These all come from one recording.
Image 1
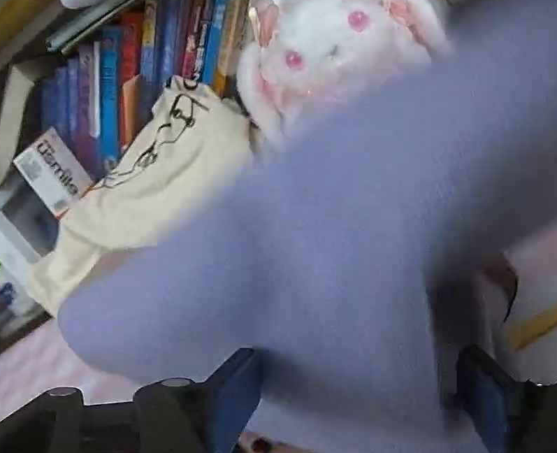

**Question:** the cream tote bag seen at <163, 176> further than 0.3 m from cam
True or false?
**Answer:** True

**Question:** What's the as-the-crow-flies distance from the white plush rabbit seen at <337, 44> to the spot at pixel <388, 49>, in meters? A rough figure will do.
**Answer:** About 0.04 m, straight-line.

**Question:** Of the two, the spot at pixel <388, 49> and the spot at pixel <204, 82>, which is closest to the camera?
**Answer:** Should be the spot at pixel <388, 49>.

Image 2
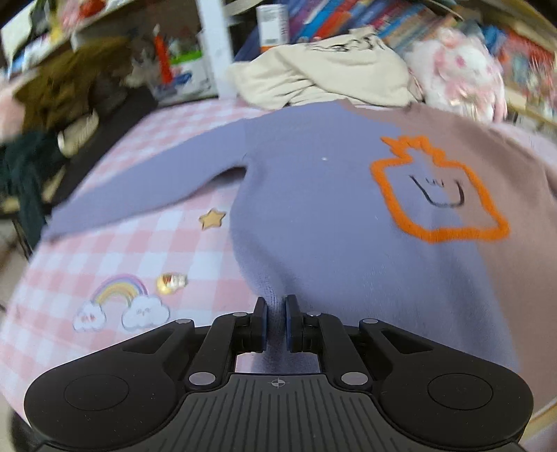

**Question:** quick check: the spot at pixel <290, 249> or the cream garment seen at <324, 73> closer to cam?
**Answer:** That's the spot at pixel <290, 249>.

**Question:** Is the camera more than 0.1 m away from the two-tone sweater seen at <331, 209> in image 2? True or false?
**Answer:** True

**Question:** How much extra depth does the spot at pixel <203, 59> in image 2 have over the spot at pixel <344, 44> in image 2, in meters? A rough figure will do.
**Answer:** Just about 0.07 m.

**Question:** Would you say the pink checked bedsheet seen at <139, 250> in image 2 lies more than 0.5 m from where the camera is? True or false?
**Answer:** False

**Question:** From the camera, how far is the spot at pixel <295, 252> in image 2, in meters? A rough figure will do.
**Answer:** 0.19 m or so.

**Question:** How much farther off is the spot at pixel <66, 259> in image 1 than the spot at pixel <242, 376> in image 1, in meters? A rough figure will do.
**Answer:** I'd say 0.46 m.

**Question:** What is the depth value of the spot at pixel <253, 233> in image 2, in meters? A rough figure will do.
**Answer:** Roughly 0.21 m.

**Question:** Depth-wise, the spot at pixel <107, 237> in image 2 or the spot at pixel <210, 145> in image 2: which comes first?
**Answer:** Should be the spot at pixel <107, 237> in image 2.

